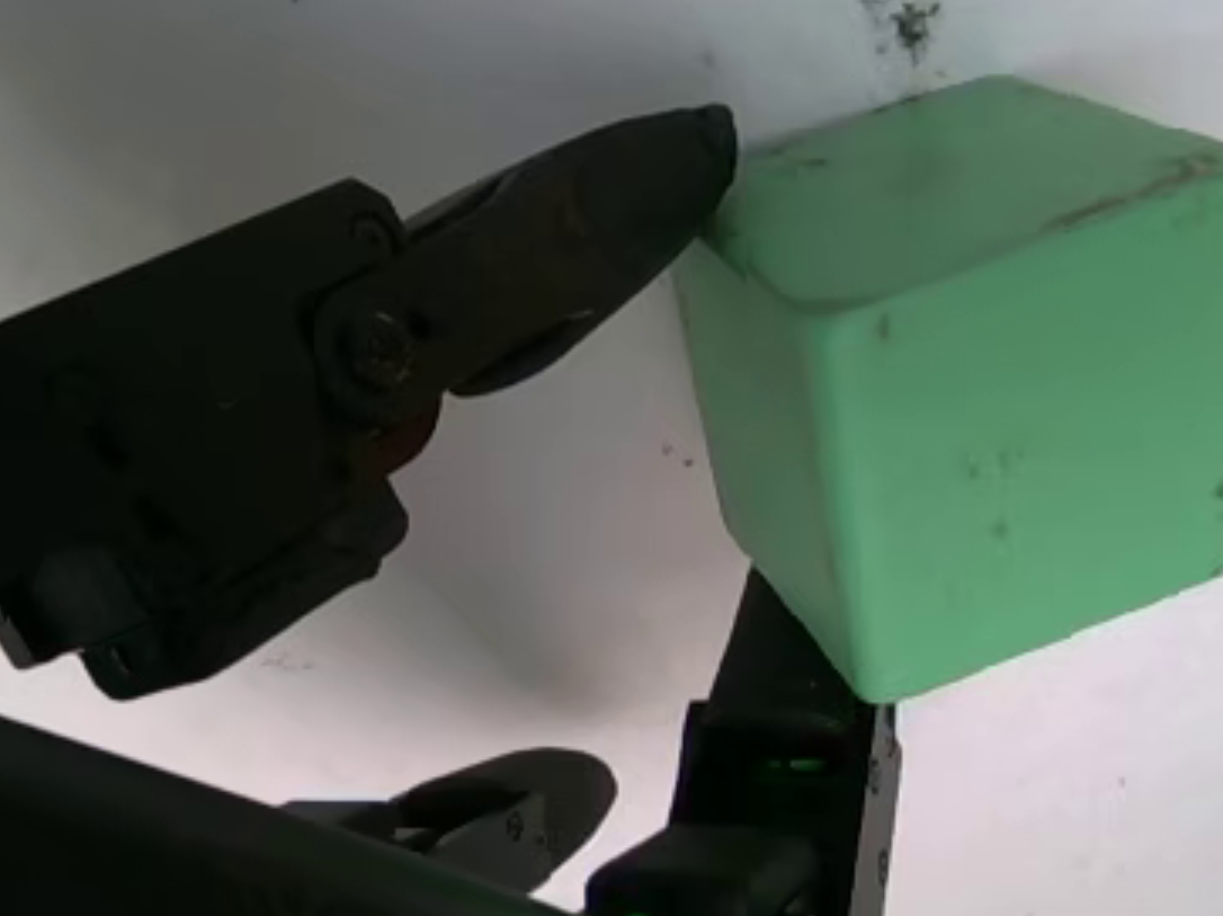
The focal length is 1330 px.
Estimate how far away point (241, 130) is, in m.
0.160
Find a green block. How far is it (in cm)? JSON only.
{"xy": [971, 302], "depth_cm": 12.2}
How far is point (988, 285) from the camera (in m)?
0.123
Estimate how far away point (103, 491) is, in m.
0.084
